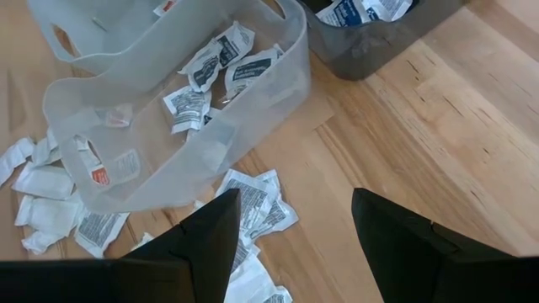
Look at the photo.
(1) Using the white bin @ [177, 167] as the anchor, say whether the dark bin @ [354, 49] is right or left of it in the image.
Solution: Right.
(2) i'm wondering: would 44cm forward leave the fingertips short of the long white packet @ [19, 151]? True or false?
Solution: False.
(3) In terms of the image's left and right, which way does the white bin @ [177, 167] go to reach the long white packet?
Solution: Left.
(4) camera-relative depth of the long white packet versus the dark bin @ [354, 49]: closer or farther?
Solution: Farther.
